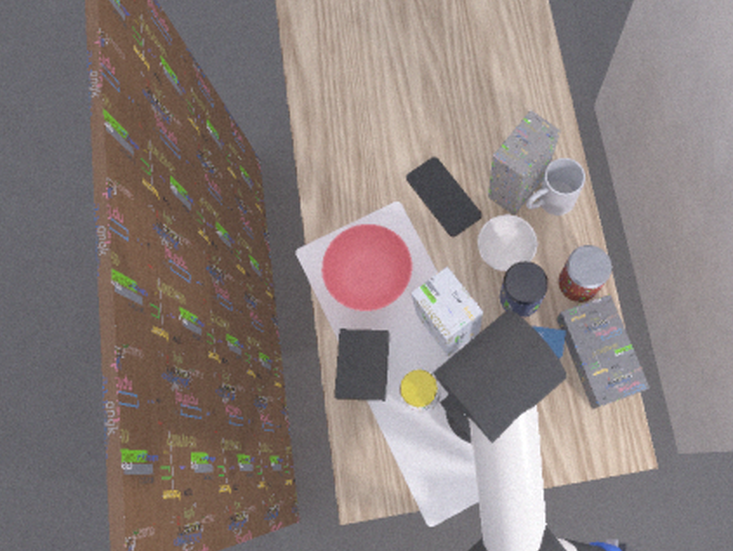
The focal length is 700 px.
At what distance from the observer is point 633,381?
109.6 cm

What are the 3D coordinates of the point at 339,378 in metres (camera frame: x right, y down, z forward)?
(-0.044, 0.173, 1.190)

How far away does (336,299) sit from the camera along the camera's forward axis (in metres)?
1.212

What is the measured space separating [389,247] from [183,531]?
565mm

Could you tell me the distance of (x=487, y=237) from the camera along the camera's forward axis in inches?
48.85

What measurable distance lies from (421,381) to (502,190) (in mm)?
361

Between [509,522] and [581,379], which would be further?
[581,379]

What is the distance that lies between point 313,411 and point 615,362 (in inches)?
39.98

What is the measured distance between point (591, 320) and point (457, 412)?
0.286 meters

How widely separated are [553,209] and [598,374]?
0.310 meters

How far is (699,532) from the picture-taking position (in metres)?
1.715

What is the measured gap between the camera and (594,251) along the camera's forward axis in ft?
3.651

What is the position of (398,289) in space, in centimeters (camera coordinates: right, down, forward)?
(5.7, 2.5, 122.6)

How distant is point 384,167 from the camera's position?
131.7cm

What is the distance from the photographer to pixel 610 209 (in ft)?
6.468

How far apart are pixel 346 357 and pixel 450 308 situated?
0.233 meters

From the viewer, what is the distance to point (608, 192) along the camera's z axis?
198.6 centimetres

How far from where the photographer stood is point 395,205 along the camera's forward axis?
129.4cm

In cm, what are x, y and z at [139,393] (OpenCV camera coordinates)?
(-32.2, 17.0, 105.3)
